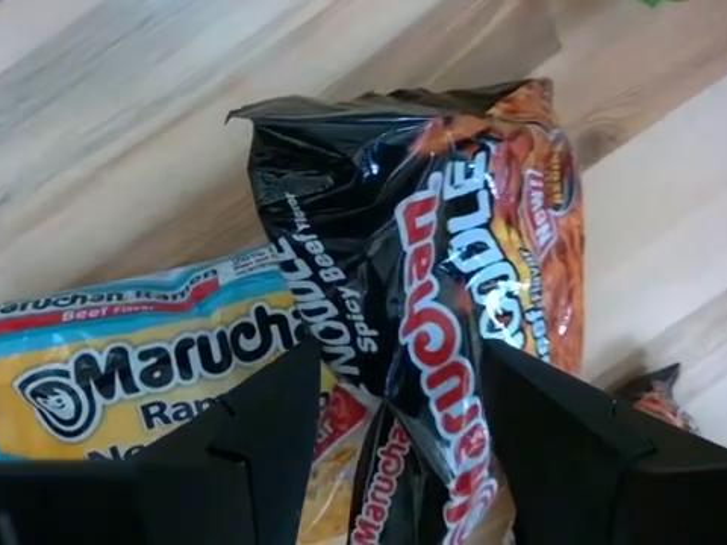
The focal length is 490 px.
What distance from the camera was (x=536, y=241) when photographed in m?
0.13

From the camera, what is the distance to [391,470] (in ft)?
0.40

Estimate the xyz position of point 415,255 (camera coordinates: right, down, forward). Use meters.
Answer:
(0.012, -0.004, 0.110)

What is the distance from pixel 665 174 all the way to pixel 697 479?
0.590 ft

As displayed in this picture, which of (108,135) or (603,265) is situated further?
(603,265)

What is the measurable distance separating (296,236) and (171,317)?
48mm

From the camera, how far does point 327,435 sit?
0.478ft

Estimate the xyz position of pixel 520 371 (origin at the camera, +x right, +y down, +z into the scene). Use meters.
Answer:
(0.028, 0.018, 0.087)

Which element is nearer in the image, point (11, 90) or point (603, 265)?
point (11, 90)

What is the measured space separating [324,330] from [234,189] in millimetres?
67

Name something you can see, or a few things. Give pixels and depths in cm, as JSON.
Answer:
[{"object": "blue-edged packet", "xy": [91, 371], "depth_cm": 12.6}, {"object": "dark maroon packet", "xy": [449, 258], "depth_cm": 11.2}]

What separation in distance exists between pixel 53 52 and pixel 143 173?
0.128 ft

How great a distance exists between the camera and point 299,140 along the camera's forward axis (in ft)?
0.35

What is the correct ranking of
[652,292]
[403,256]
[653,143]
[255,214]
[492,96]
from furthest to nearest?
[652,292]
[653,143]
[255,214]
[492,96]
[403,256]

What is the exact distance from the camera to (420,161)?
10.6 cm

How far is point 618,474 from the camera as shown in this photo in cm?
6.0

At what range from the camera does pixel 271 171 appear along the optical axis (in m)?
0.11

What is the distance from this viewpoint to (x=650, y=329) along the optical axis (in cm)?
21.9
